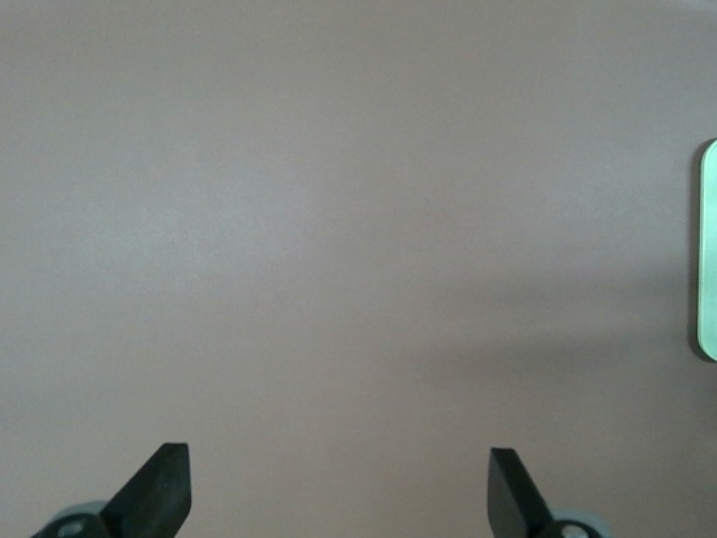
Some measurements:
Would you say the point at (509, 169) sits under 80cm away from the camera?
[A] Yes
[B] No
[A]
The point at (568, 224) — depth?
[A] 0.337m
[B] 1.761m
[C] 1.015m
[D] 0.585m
[D]
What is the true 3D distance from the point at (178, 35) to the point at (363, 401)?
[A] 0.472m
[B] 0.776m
[A]
